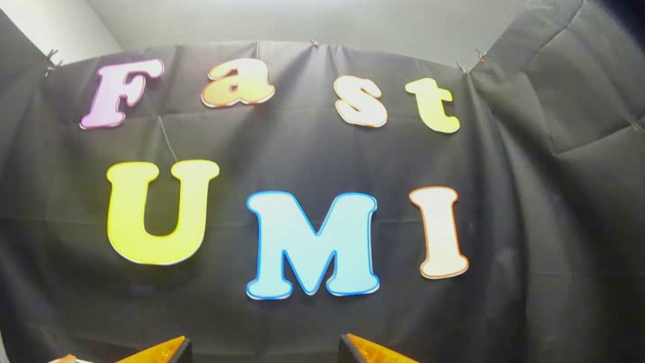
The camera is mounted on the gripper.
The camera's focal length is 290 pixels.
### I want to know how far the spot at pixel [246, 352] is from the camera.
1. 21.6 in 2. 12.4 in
1. 21.6 in

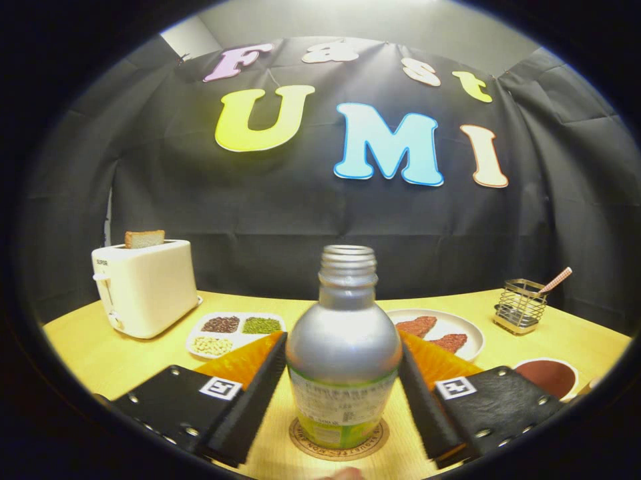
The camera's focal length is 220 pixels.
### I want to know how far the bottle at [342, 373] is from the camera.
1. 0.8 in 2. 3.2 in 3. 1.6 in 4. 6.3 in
2. 3.2 in

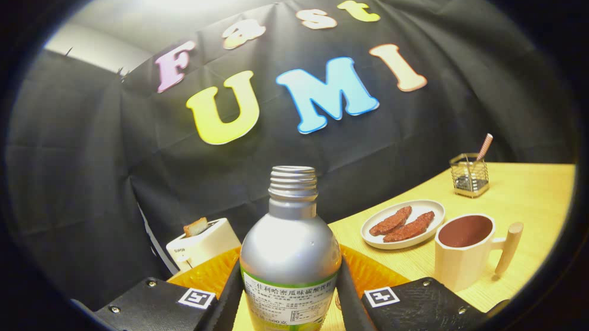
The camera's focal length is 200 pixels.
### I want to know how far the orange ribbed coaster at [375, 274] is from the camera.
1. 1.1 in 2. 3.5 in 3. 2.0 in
2. 3.5 in

